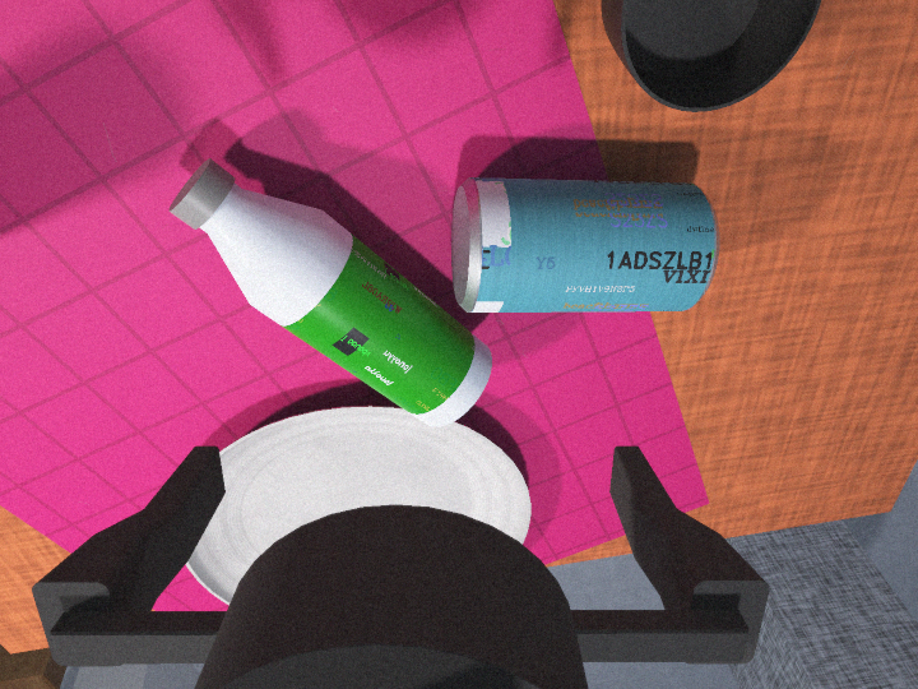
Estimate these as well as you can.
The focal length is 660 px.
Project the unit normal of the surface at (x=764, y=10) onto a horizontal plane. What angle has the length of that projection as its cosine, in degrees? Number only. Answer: 8
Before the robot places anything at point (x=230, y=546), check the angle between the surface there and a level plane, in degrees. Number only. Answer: 19
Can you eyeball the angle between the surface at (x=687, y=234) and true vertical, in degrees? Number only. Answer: 50
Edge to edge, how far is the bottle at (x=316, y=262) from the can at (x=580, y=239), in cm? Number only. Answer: 1.4
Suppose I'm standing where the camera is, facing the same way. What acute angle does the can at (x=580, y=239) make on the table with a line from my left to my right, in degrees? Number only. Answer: 5
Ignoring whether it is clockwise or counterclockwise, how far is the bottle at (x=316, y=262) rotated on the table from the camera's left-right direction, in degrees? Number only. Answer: 48
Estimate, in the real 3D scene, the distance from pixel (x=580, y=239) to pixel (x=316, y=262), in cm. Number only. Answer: 12.1
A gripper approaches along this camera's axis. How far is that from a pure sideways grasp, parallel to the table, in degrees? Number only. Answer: 52
